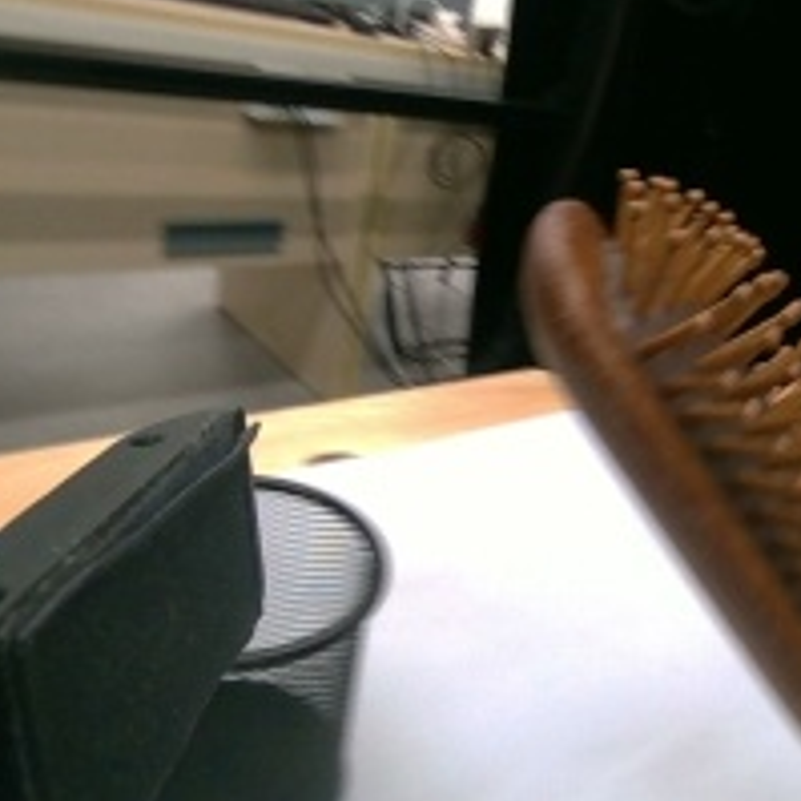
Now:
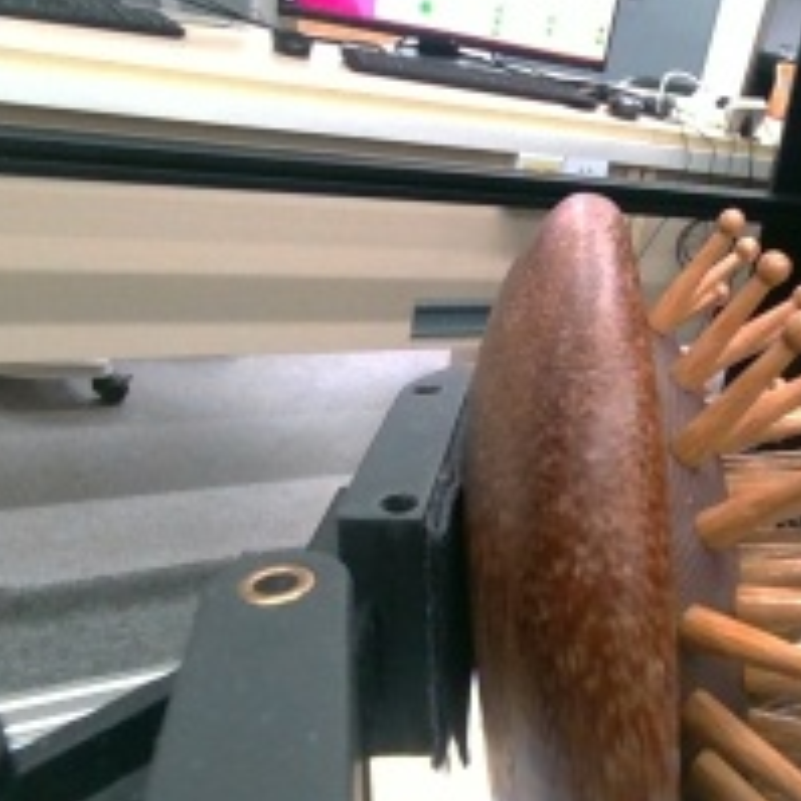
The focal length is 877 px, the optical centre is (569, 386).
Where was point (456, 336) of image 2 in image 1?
[220, 254]
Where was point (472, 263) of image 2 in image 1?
[225, 180]
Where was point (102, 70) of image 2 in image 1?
out of view
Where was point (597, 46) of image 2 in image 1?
out of view
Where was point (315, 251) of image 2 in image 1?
[46, 166]
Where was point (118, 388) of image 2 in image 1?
out of view
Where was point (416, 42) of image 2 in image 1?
out of view
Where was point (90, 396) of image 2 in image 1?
out of view
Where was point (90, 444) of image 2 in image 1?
out of view
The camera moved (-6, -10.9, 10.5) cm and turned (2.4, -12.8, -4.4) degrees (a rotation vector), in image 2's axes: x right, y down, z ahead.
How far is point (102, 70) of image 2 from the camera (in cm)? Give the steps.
Same point in image 1: out of view, so can't triangulate
Estimated depth ≈ 105.2 cm
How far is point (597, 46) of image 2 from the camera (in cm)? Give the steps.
Same point in image 1: out of view, so can't triangulate
Estimated depth ≈ 166.1 cm
